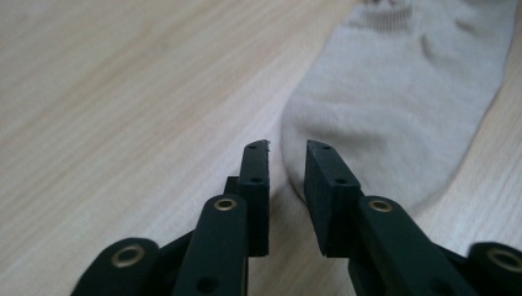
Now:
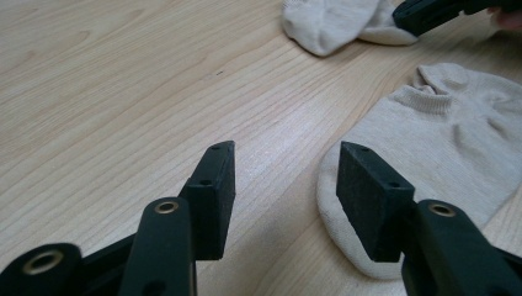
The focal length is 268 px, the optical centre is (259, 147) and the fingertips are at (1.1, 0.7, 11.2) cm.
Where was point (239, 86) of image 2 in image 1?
[185, 58]
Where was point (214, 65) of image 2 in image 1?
[159, 37]
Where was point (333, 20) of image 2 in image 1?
out of view
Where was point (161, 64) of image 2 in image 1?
[102, 43]
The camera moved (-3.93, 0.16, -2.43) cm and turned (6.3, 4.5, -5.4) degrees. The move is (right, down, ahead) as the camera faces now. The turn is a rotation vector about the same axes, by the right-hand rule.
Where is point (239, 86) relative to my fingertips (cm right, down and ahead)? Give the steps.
Match in image 1: (185, 58)
Lens distortion: small
With the camera's turn undone = (185, 58) rotated by (-6.3, -4.5, 5.4) degrees = (172, 81)
Shift in x = 172 − 239 = -67 px
Pixels from centre = 172 − 259 = -87 px
Depth = (focal length × move right − pixels from centre × move ahead) / shift = (268 × (-3.93) − (-87) × (-2.43)) / (-67) = (-1053.24 − 211.41) / (-67) = -1264.65 / (-67) = 18.9 cm
Right of the camera = (x − centre x) × depth / focal length = (239 − 259) × 18.9 / 268 = -1.4 cm
Down from the camera = (y − centre y) × depth / focal length = (86 − 147) × 18.9 / 268 = -4.3 cm
From the fingertips = (right, down, depth) − fingertips = (-1.4, -4.3, 18.9) − (1.1, 0.7, 11.2) = (-2.5, -5.0, 7.7) cm
Is that point where the fingertips would close? no
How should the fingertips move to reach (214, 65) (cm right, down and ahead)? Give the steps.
Match in image 1: (159, 37)
Lens distortion: small
With the camera's turn undone = (159, 37) rotated by (-6.3, -4.5, 5.4) degrees = (148, 58)
Shift in x = 148 − 214 = -66 px
Pixels from centre = 148 − 259 = -111 px
Depth = (focal length × move right − pixels from centre × move ahead) / shift = (268 × (-3.93) − (-111) × (-2.43)) / (-66) = (-1053.24 − 269.73) / (-66) = -1322.97 / (-66) = 20.0 cm
Right of the camera = (x − centre x) × depth / focal length = (214 − 259) × 20.0 / 268 = -3.4 cm
Down from the camera = (y − centre y) × depth / focal length = (65 − 147) × 20.0 / 268 = -6.1 cm
From the fingertips = (right, down, depth) − fingertips = (-3.4, -6.1, 20.0) − (1.1, 0.7, 11.2) = (-4.5, -6.8, 8.8) cm
Is that point where the fingertips would close? no
